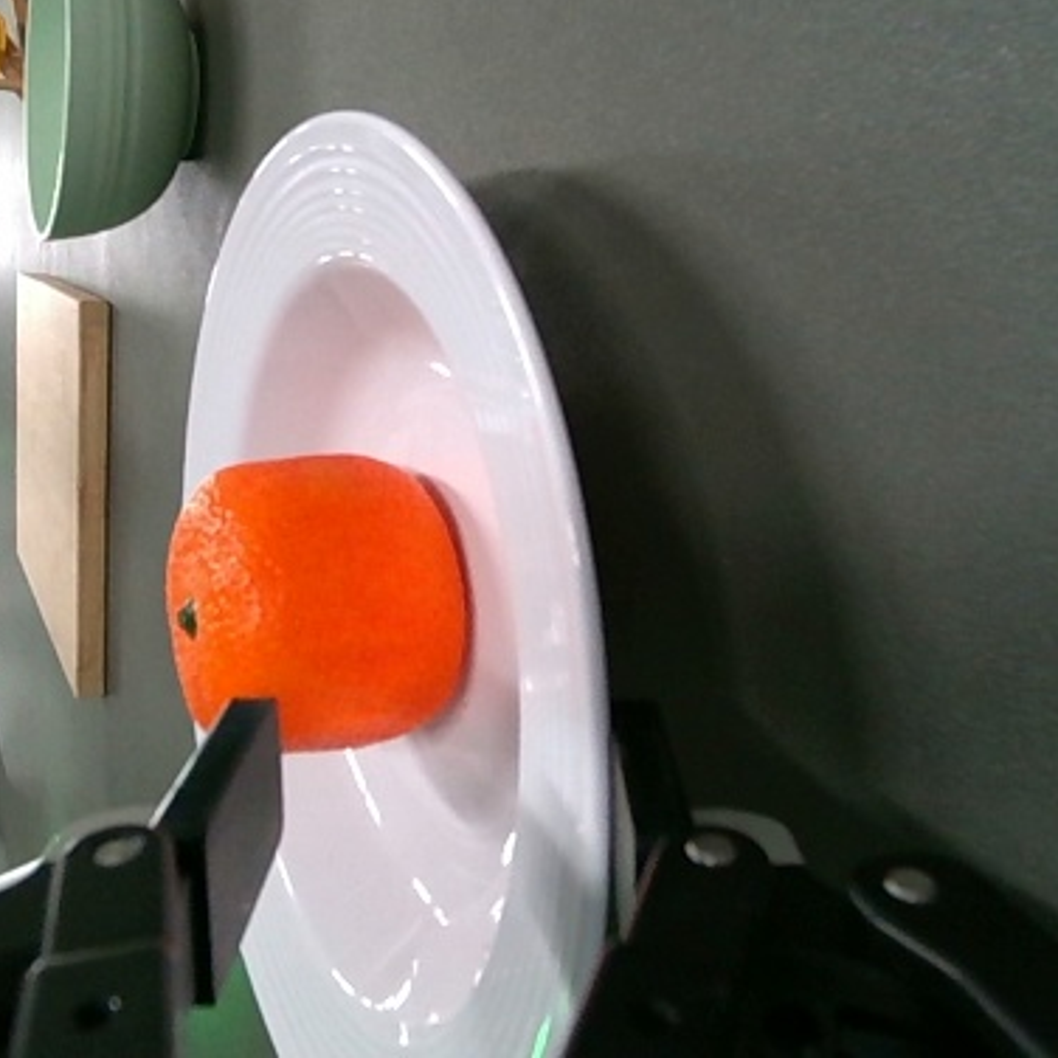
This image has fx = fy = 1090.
[request] Confirm or deny: the orange is wider than 0.1 m.
[reply] no
[request] Between the pale green bowl and the orange, which is further from where the shot was taken?
[reply] pale green bowl
[request] Which has the lower depth value, the wooden cutting board or the plate @ (431,904)?
[reply] plate
